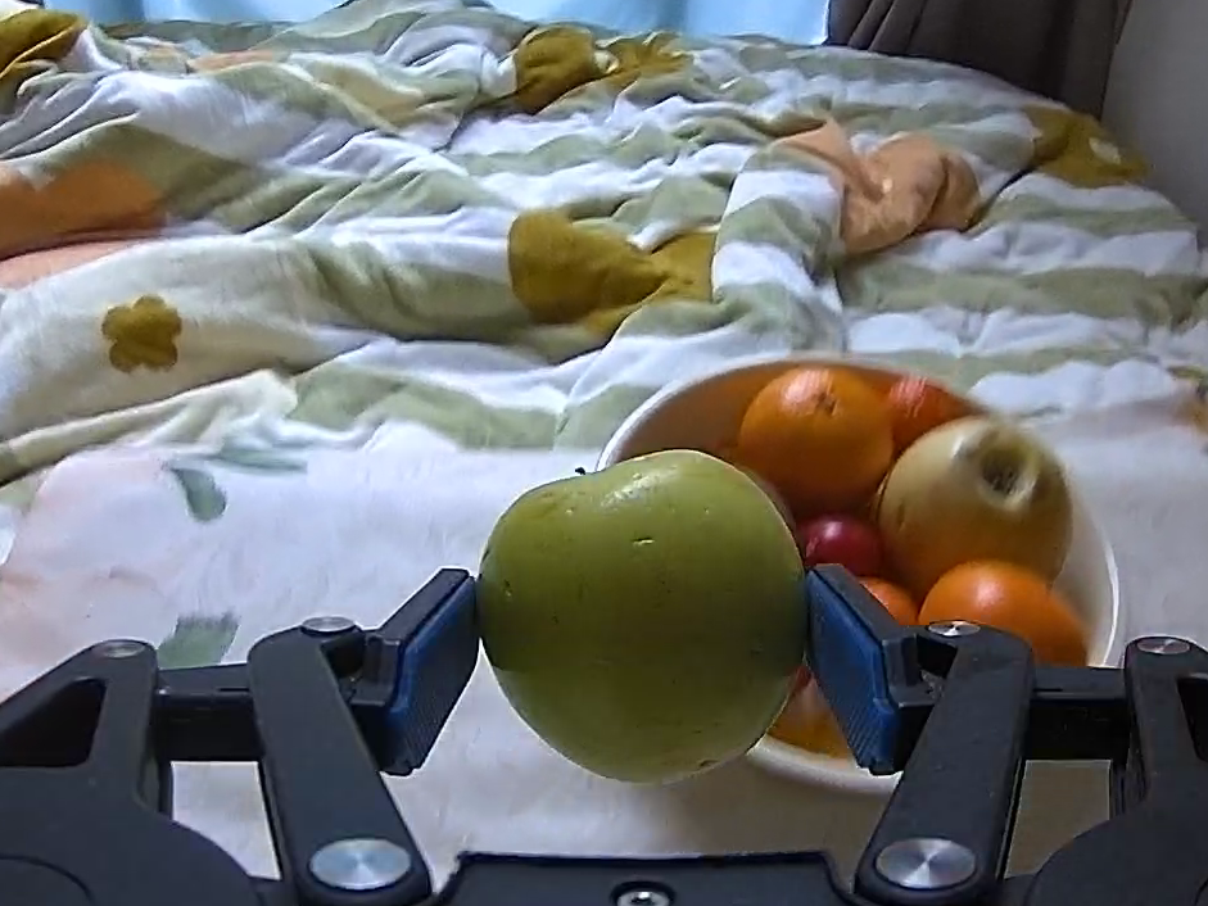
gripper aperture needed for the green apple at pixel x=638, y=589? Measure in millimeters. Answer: 48 mm.
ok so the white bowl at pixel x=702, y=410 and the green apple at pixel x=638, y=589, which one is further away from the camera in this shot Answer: The white bowl.
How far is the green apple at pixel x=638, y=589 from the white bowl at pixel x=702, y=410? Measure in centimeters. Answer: 25.0 cm.
